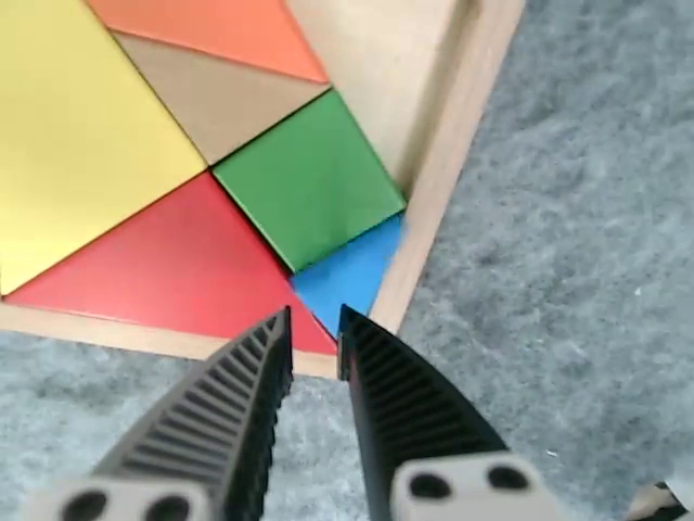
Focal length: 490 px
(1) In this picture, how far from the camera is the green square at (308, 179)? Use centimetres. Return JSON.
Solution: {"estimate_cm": 12.5}
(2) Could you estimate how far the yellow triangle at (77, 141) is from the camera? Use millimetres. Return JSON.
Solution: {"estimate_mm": 118}
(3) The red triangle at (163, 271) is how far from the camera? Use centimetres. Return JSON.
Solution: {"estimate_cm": 13.6}
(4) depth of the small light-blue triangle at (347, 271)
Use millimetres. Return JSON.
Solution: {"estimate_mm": 138}
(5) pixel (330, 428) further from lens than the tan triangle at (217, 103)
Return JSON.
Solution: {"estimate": true}
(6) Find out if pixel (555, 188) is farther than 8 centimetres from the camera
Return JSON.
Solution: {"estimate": true}
